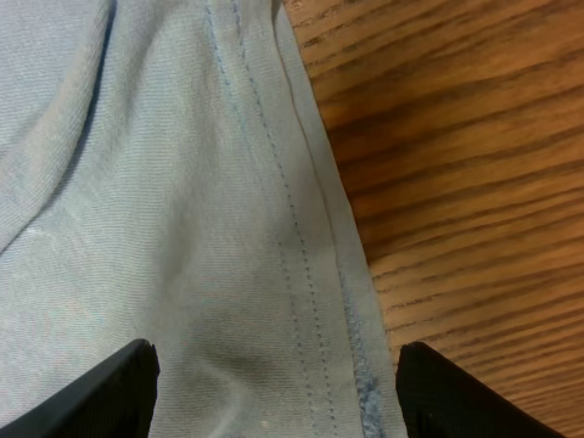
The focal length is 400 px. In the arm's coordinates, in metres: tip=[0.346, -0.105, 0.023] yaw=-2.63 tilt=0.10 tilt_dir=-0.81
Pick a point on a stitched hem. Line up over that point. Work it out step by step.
Stitched hem: at (307, 269)
Where the gripper would land: (279, 296)
Offset right in the image ≈ 0.008 m
Offset up in the image ≈ 0.009 m
Image right, in the arm's axes = (cos(yaw), sin(yaw)) = (cos(-2.63), sin(-2.63)) = (-0.872, -0.490)
Image up, in the arm's axes = (-sin(yaw), cos(yaw)) = (0.490, -0.872)
Move = offset right × image right + offset up × image up = 0.008 × (-0.872, -0.490) + 0.009 × (0.490, -0.872) = (-0.003, -0.012) m
New position = tip + move = (0.346, -0.105) + (-0.003, -0.012) = (0.343, -0.117) m
Length of the move = √((-0.003)² + (-0.012)²) = 0.012 m
Lined up already (within 0.02 m)? 0.012 < 0.02, so yes
